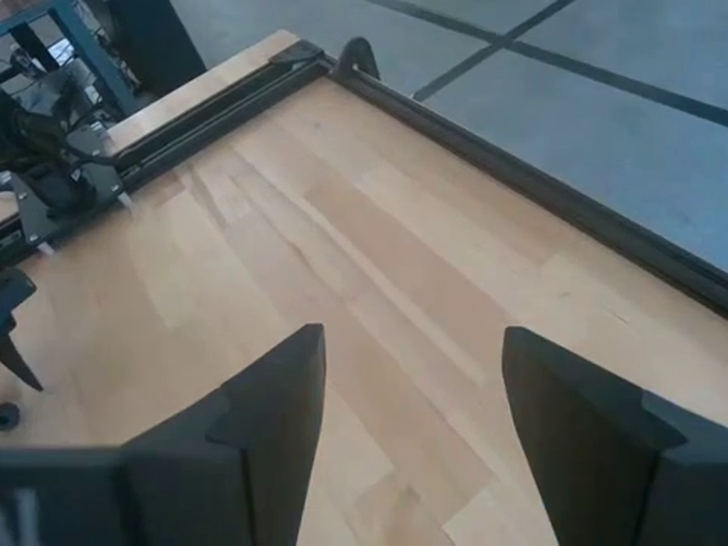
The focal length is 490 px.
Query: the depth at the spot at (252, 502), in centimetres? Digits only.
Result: 6.7
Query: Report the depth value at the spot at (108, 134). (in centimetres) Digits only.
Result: 74.1
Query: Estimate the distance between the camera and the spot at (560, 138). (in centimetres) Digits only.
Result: 169.5
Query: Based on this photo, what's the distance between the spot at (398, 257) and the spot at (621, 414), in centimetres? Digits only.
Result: 38.6
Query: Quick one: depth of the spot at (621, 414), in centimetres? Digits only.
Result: 6.7
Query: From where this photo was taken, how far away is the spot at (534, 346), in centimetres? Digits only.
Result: 9.3
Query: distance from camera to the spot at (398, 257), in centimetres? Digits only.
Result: 45.1
